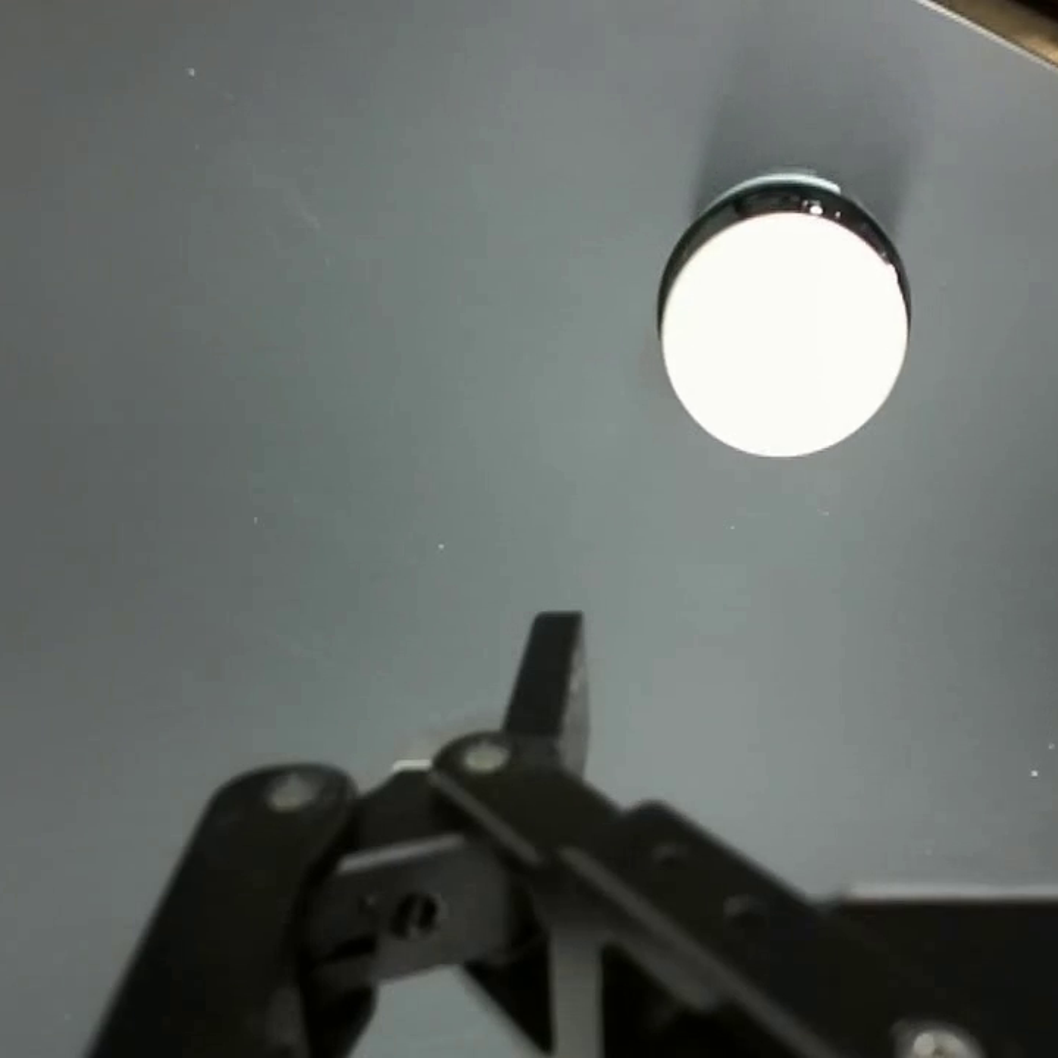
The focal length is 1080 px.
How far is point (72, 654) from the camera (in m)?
0.437
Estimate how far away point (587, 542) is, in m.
0.395
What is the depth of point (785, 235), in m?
0.238
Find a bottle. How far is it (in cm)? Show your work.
Pixel: (785, 337)
Edges: (657, 315), (908, 315)
Size in pixels = 908 - 657 = 251 px
True size ≈ 5.7 cm
Depth = focal length * true size / size in pixels = 1080 * 5.7 / 251 = 24.5 cm
